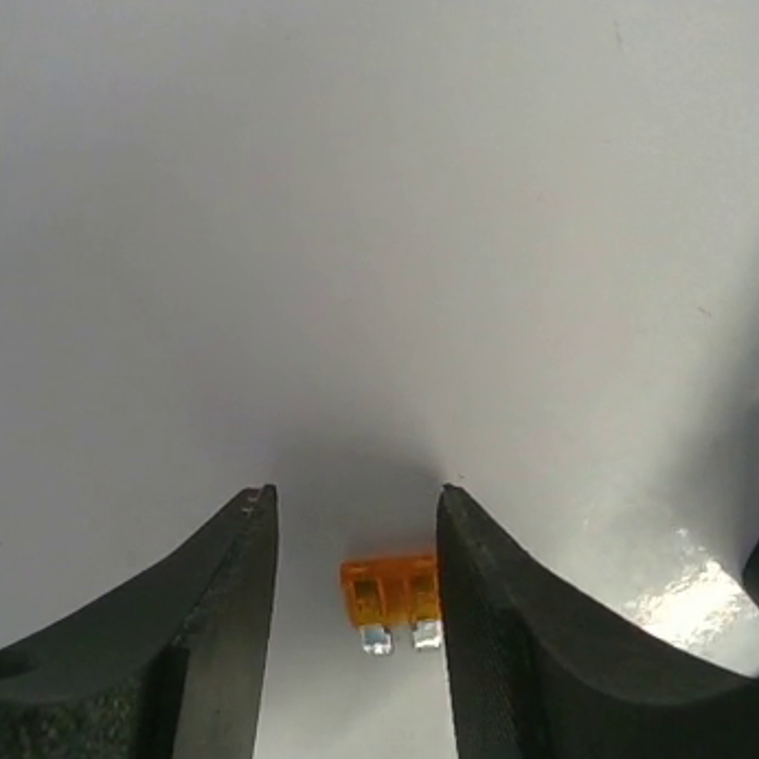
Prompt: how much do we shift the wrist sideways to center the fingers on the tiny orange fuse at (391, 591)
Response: right: 0.013 m

